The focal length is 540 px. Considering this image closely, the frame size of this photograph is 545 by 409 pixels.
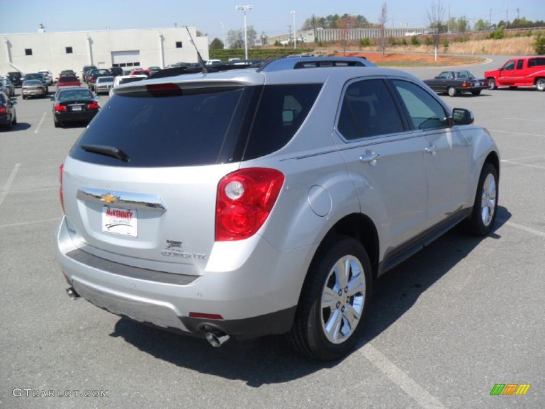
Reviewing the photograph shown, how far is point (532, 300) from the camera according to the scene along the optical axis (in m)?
4.32

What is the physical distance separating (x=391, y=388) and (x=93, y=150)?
2.40 metres

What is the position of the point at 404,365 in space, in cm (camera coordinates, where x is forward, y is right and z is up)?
(347, 85, -103)

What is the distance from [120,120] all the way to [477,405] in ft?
9.19

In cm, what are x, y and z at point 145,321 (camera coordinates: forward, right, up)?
(322, -76, -70)

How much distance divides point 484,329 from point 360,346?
3.03 ft

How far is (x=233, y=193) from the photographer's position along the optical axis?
9.54 ft

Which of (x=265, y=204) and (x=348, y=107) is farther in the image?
(x=348, y=107)

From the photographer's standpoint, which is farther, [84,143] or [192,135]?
[84,143]

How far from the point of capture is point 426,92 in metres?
5.04

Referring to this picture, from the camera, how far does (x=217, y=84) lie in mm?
3232

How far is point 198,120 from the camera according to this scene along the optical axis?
318 centimetres

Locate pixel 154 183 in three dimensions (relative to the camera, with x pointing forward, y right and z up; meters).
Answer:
(3.05, -0.67, 0.12)

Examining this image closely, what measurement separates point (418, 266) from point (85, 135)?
3.27 m

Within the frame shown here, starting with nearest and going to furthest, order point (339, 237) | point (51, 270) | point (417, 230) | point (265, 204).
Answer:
point (265, 204), point (339, 237), point (417, 230), point (51, 270)

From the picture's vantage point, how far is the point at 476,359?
350 centimetres

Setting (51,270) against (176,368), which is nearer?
(176,368)

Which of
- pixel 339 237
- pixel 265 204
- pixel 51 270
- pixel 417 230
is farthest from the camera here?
pixel 51 270

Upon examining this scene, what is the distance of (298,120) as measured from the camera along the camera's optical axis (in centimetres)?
338

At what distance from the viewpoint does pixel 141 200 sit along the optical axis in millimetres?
3092

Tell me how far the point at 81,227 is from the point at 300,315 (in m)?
1.54

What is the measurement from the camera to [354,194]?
3.52 metres

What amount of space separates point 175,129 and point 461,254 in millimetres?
3482
